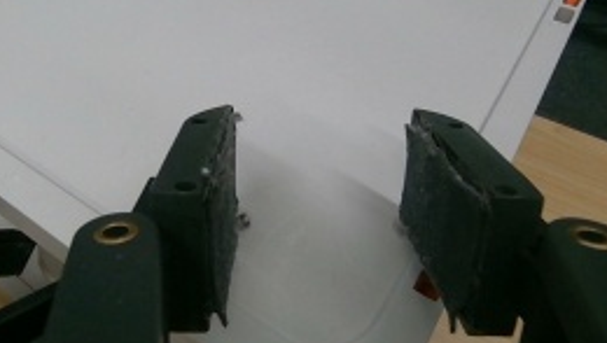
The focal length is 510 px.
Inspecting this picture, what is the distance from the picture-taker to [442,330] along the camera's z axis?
27.4 centimetres

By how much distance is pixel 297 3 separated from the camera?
16.7cm

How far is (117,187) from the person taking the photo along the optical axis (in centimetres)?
11.6

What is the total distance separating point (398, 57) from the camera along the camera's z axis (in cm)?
15.2

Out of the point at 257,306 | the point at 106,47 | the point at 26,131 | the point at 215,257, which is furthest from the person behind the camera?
the point at 106,47

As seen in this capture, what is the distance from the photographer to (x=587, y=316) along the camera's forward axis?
5.7cm

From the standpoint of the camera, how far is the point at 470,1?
172mm

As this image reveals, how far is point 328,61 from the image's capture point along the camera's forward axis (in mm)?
150

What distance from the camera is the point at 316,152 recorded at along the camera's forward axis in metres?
0.127

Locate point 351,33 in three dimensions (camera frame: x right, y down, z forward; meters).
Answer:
(0.015, -0.043, 0.158)

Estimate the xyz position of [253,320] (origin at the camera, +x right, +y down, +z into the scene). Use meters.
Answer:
(-0.009, 0.028, 0.096)

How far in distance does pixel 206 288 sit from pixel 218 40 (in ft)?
0.318

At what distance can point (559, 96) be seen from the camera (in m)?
1.382

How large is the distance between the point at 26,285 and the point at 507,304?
26.5 cm

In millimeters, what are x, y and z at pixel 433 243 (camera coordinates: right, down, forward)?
(23, 13, 92)

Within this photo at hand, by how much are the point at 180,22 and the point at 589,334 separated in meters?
0.140

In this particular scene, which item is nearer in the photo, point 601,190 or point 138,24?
point 138,24

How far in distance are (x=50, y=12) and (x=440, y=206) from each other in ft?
0.459

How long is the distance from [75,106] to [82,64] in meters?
0.018

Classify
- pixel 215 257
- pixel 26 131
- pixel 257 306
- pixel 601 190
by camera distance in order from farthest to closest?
1. pixel 601 190
2. pixel 26 131
3. pixel 257 306
4. pixel 215 257

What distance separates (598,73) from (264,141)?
1.591 meters

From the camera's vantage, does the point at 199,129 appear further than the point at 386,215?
No

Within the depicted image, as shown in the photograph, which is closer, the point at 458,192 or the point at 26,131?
the point at 458,192
